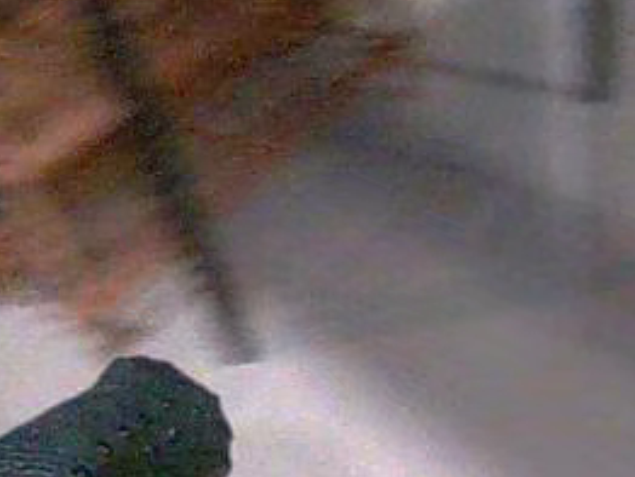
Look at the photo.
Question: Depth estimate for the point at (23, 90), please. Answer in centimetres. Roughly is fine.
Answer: ~95 centimetres

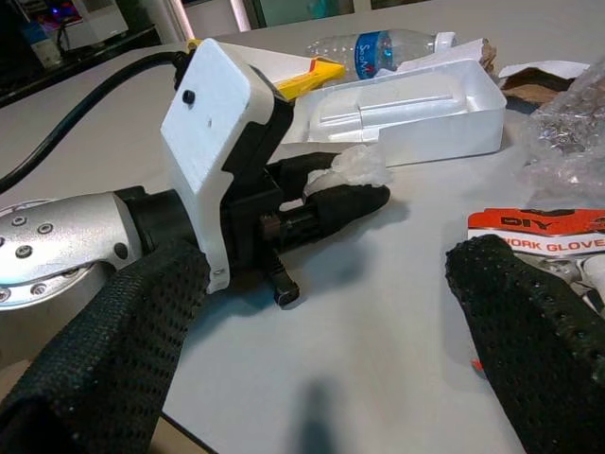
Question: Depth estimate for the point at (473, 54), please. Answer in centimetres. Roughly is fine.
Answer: ~31 centimetres

